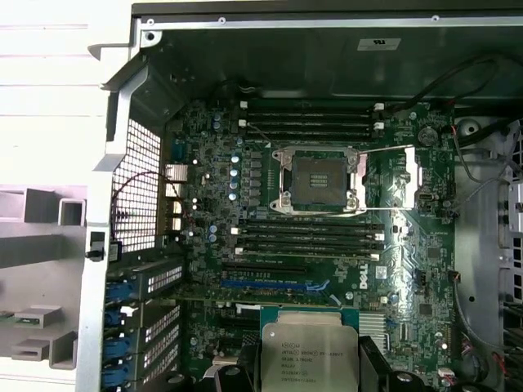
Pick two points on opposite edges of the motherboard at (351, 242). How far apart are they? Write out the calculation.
Physical size ≈ 29.4 cm
Opposite edges: (172, 239), (454, 245)
Size in the image = √((454 - 172)² + (245 - 239)²) = 282 px
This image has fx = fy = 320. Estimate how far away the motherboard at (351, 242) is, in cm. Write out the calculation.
Depth = focal length · physical size / size in the image = 320 · 29.4 / 282 = 33.4 cm
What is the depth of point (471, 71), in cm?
27.1
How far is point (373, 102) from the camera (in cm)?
34.6
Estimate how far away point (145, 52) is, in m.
0.224
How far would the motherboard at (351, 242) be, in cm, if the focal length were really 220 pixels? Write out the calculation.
Depth = focal length · physical size / size in the image = 220 · 29.4 / 282 = 22.9 cm
